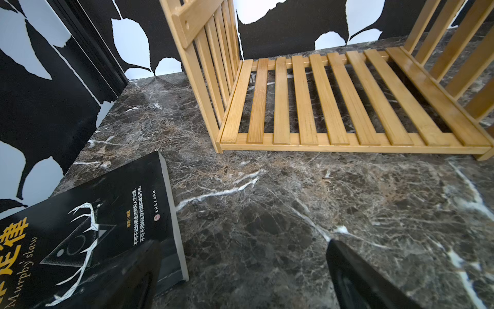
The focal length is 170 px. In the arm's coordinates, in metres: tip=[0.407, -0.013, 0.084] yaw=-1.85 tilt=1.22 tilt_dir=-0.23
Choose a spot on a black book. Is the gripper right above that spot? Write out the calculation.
Black book: pixel (65, 240)
Going straight down, the gripper lands at: (254, 273)
Error right in the picture: about -0.186 m
Error up in the picture: about 0.028 m
Picture right, in the arm's axes = (cos(yaw), sin(yaw)) = (cos(-1.85), sin(-1.85)) = (-0.276, -0.961)
Picture up, in the arm's axes = (-sin(yaw), cos(yaw)) = (0.961, -0.276)
Move = error right * picture right + error up * picture up = -0.186 * (-0.276, -0.961) + 0.028 * (0.961, -0.276) = (0.078, 0.171) m
New position = tip + move = (0.407, -0.013) + (0.078, 0.171) = (0.485, 0.158) m
Distance to move = sqrt(0.078^2 + 0.171^2) = 0.188 m
Lined up (within 0.02 m)? 0.188 >= 0.02, so no
